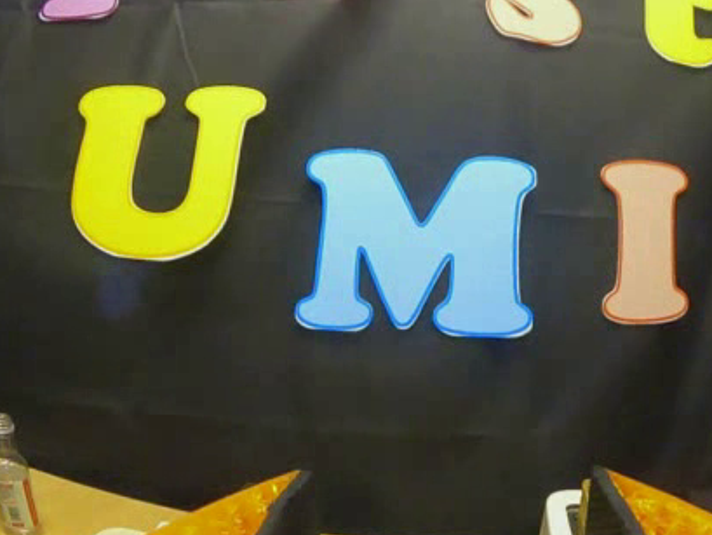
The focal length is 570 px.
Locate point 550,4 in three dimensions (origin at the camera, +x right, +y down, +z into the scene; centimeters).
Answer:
(34.9, -56.5, 89.8)

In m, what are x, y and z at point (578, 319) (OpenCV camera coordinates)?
(0.355, 0.099, 0.844)

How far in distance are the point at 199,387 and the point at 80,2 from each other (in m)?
0.850

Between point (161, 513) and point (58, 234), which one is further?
point (58, 234)

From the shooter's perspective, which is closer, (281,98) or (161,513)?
(161,513)

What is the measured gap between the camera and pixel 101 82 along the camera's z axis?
877 millimetres

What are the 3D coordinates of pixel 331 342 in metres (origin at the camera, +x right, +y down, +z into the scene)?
(-0.039, 0.130, 0.854)

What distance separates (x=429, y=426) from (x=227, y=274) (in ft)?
1.350

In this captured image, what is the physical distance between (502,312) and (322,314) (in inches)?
10.89

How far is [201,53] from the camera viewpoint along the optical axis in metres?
0.890

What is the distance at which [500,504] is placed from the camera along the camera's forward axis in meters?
0.830

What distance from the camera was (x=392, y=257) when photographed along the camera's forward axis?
2.808 feet

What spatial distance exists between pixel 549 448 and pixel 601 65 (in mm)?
773

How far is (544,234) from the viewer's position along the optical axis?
85.5 cm

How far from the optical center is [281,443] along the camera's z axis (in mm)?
846

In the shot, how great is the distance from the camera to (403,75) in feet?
2.901

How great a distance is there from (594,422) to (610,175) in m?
0.475

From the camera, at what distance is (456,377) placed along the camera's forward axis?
84.4cm

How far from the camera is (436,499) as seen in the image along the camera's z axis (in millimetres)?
835

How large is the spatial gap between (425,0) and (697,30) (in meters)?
0.568

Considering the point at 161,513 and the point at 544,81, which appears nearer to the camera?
the point at 161,513
